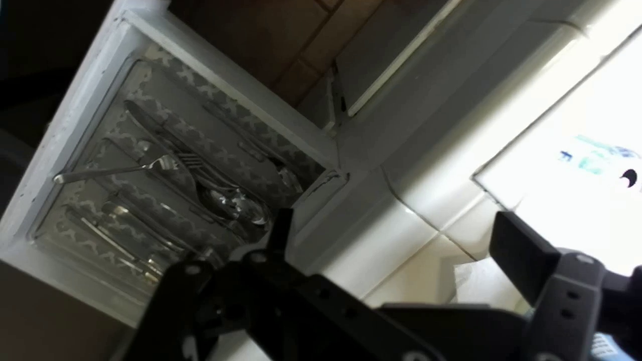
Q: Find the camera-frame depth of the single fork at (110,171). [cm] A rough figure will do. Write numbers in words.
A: Fifty-one centimetres
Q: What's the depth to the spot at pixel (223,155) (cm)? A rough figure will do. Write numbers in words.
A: Fifty centimetres
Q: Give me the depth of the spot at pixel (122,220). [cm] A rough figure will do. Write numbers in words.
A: Fifty-five centimetres
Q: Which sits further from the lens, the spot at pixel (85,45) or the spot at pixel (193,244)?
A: The spot at pixel (85,45)
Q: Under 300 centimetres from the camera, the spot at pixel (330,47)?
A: Yep
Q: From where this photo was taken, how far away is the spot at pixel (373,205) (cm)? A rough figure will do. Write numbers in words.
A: Thirty-one centimetres
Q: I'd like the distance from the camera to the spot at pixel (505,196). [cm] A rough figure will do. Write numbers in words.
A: Twenty-nine centimetres
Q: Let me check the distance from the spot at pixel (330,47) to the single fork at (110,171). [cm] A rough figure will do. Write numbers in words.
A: Ninety-five centimetres
